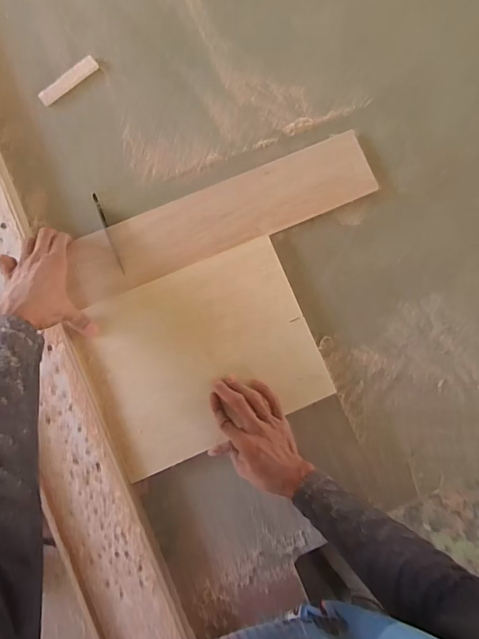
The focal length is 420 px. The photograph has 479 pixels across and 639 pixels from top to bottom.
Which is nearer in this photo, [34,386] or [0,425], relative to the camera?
[0,425]

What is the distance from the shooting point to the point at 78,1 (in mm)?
636

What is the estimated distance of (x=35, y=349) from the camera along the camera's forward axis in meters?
0.463

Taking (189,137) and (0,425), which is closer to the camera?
(0,425)

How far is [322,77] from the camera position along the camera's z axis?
0.645 meters

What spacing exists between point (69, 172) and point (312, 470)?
0.544m

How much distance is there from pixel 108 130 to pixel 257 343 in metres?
0.386

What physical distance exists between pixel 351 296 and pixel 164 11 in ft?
1.716

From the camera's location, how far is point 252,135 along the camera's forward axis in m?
0.632

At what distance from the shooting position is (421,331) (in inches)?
24.42

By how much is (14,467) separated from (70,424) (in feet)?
0.642

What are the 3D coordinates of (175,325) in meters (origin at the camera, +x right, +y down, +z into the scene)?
(-0.091, 0.009, 0.591)

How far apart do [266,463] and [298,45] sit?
617mm

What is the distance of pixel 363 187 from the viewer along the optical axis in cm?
61.9

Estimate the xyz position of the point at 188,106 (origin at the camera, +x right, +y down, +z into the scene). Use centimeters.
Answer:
(-7.7, -32.3, 63.3)

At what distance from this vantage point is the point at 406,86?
2.105 ft

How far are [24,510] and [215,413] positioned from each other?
0.259 meters

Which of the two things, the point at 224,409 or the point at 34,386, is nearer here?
the point at 34,386

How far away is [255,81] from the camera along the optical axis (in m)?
0.637

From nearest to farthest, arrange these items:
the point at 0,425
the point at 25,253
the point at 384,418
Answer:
the point at 0,425 < the point at 25,253 < the point at 384,418

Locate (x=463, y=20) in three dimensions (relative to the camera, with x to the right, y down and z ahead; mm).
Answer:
(342, -457, 640)

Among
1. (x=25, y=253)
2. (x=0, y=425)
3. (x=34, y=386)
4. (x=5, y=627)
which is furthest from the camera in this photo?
(x=25, y=253)

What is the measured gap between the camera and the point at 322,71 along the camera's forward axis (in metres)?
0.646
